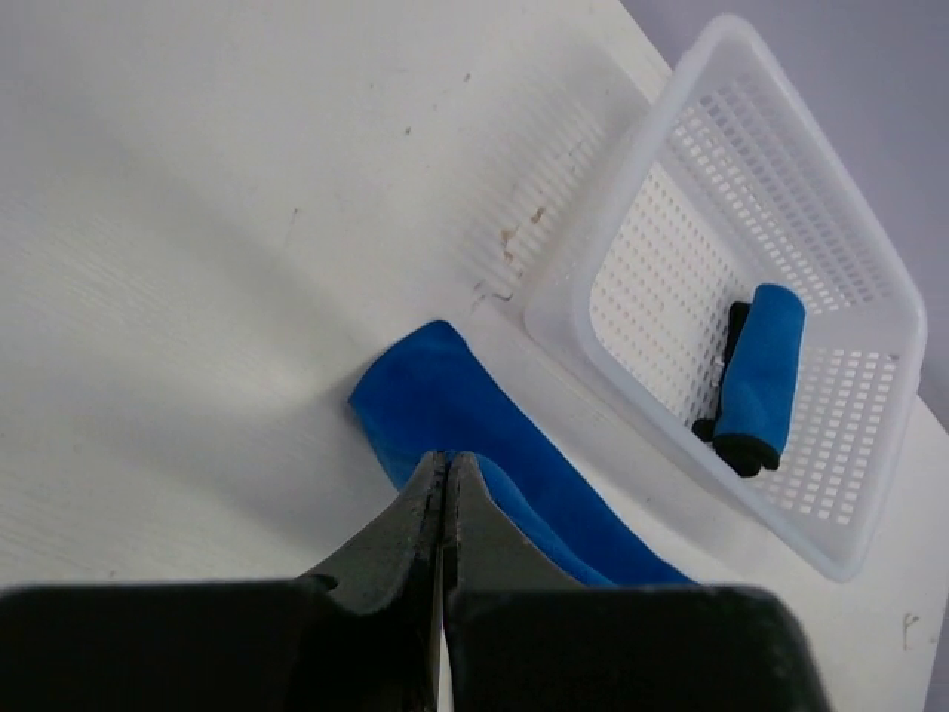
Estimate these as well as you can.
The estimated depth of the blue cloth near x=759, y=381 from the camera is 46.6cm.
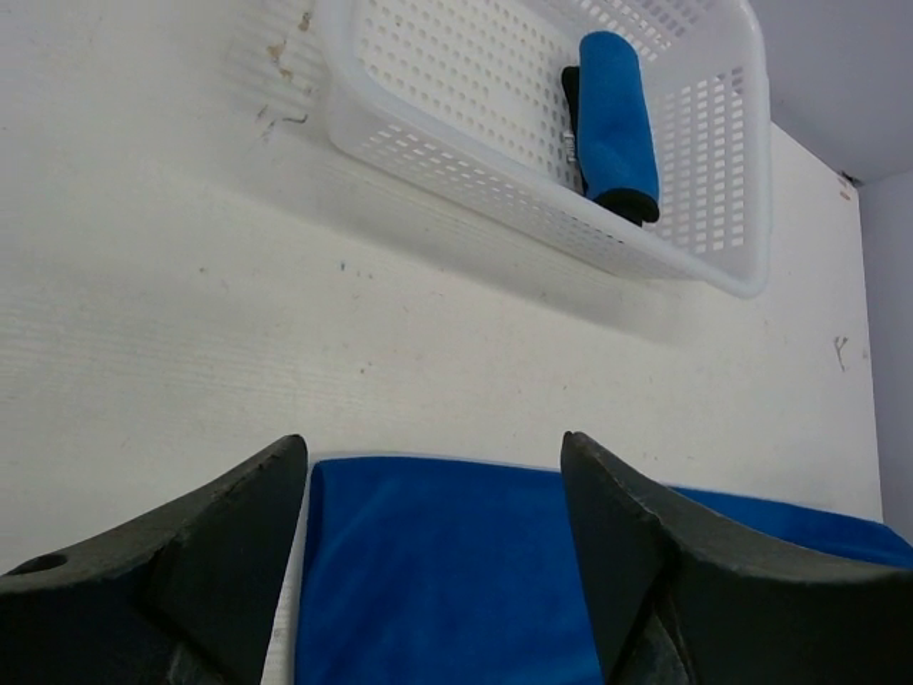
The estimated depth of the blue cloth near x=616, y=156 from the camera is 41.3cm.
